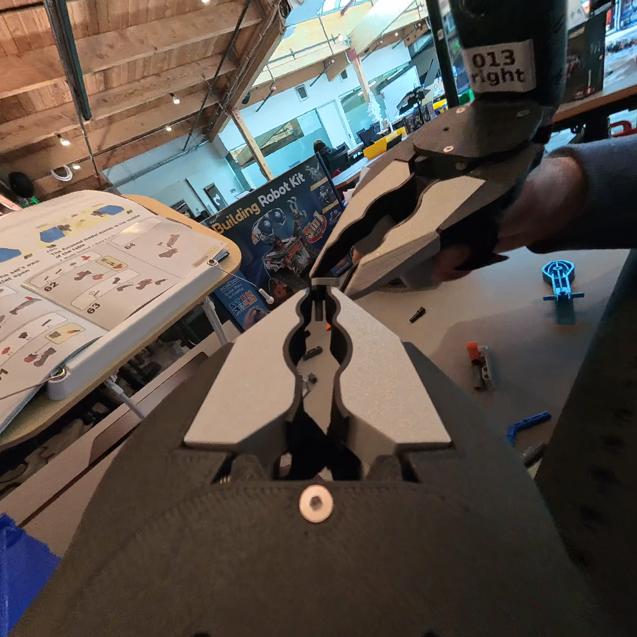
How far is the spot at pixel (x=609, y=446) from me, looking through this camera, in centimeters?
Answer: I'd estimate 14.6 cm.
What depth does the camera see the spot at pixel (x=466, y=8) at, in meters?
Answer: The depth is 0.134 m.
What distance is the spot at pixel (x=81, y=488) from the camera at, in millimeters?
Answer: 404 mm, roughly.
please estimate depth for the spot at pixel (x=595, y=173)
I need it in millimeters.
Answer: Approximately 185 mm.
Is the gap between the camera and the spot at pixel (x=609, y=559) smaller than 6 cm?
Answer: no
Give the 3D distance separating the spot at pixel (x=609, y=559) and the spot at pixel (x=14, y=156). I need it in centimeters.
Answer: Straight line: 732.9 cm.
